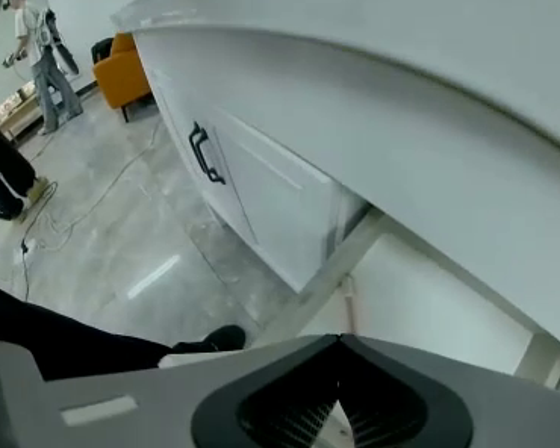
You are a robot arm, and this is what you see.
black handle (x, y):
(x=206, y=156)
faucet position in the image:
Not in view
